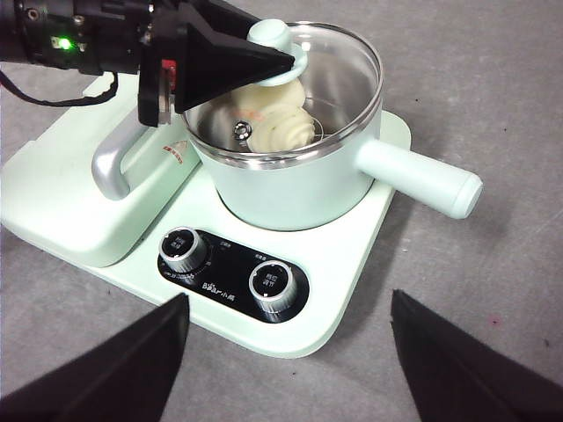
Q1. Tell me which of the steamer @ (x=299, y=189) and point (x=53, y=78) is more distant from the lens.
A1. It's point (x=53, y=78).

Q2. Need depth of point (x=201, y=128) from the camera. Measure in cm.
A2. Roughly 32.2 centimeters from the viewpoint.

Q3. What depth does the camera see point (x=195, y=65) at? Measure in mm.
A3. Roughly 241 millimeters from the viewpoint.

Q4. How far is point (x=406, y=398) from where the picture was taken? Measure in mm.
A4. Close to 295 millimeters.

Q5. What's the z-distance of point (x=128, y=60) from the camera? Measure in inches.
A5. Estimated at 9.6 inches.

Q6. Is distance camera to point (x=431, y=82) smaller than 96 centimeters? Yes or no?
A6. yes

